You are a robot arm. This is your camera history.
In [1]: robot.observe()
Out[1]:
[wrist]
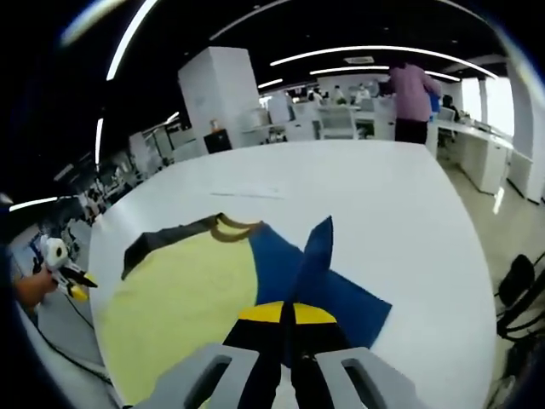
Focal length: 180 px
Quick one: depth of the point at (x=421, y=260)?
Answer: Somewhere near 20.1 cm.
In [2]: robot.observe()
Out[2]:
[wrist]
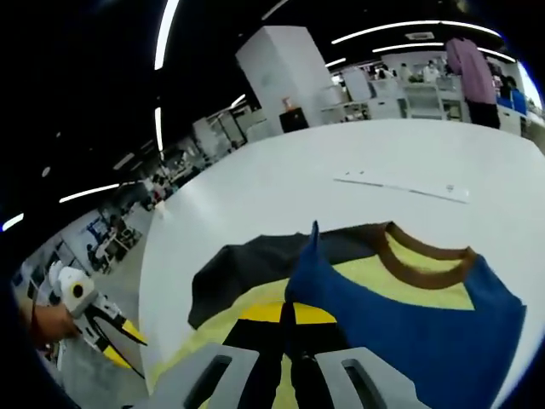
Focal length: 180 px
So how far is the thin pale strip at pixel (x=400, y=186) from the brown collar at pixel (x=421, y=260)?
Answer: Looks like 17.0 cm.
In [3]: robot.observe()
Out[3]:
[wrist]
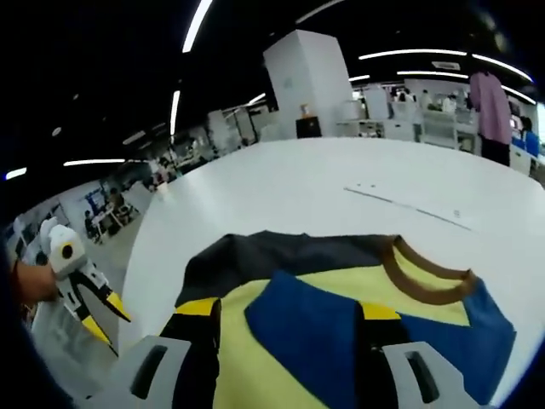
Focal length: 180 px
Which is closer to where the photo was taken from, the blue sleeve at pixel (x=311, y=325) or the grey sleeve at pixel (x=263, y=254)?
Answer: Should be the blue sleeve.
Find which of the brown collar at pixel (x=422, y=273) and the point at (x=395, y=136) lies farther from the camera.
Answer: The point at (x=395, y=136), I'd say.
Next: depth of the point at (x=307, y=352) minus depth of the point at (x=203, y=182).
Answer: About -73.9 cm.
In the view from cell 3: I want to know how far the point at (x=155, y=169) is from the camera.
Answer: About 419.3 cm.
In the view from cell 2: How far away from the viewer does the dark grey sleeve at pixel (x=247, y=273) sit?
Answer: Estimated at 23.9 cm.
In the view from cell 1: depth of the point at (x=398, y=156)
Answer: 52.6 cm from the camera.
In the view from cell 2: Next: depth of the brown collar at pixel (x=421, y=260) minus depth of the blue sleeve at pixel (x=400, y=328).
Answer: The brown collar at pixel (x=421, y=260) sits 3.8 cm further back.
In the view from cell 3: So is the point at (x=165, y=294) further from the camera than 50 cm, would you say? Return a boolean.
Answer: false
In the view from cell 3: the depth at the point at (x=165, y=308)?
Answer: 21.4 cm, roughly.
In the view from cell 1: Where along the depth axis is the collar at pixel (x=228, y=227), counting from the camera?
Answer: The depth is 37.4 cm.
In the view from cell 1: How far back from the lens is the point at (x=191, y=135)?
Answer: About 315.5 cm.
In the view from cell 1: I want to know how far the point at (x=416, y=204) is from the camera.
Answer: About 30.1 cm from the camera.
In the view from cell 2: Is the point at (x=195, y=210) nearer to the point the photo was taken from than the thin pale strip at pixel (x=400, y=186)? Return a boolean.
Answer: false
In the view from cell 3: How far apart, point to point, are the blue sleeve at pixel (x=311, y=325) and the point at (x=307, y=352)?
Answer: My estimate is 2.9 cm.
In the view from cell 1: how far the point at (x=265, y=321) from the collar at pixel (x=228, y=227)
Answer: It's about 31.2 cm.
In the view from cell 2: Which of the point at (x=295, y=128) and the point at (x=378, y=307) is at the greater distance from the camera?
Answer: The point at (x=295, y=128), by depth.
